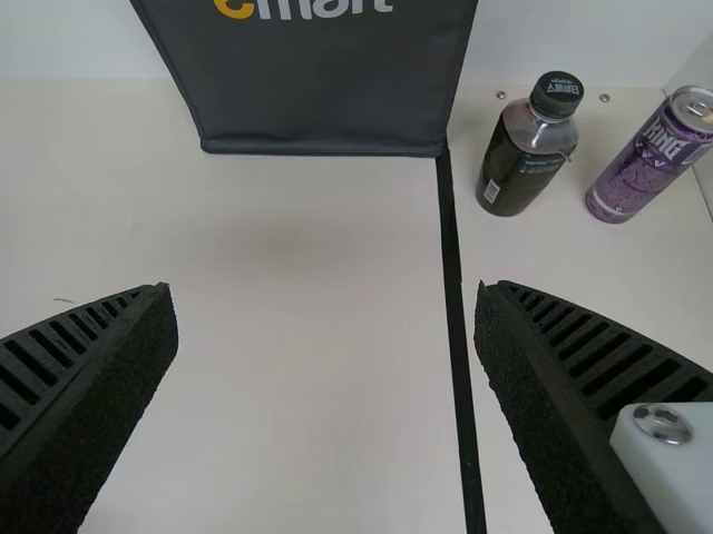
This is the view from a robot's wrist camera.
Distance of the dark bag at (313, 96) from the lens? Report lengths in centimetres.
46.9cm from the camera.
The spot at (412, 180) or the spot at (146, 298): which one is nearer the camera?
The spot at (146, 298) is in front.
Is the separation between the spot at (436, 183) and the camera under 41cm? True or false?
False.
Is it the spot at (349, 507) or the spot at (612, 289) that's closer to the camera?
The spot at (349, 507) is nearer the lens.
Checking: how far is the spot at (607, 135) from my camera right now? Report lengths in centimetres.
56.5cm, roughly.
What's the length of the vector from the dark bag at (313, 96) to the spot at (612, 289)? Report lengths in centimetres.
~38.5cm
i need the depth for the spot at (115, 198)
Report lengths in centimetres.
51.7cm from the camera.
